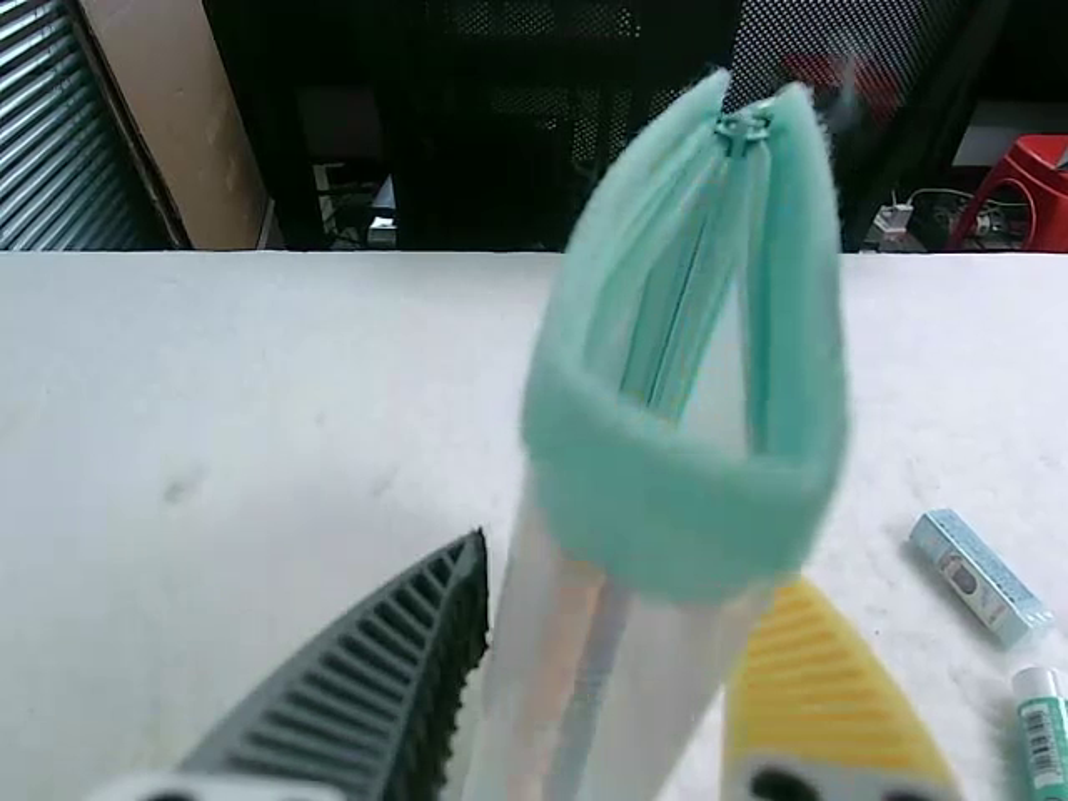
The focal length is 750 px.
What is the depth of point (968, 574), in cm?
30.0
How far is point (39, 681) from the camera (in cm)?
26.1
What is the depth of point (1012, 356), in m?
0.43
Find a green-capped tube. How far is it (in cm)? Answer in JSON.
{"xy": [1038, 718], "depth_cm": 25.1}
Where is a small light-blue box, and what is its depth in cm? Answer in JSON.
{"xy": [978, 576], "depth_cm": 29.6}
